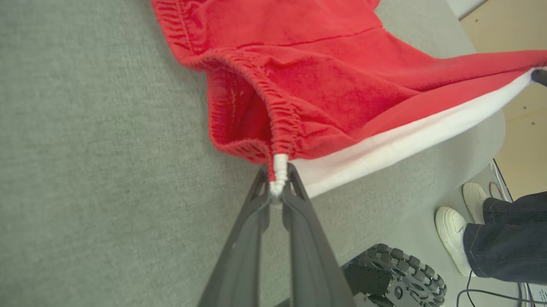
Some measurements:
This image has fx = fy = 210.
lens-to-point (375, 80) distance (mm): 173
point (44, 154) compared to point (477, 273), nearer: point (44, 154)
z offset point (380, 276) from point (92, 212) (mm): 327
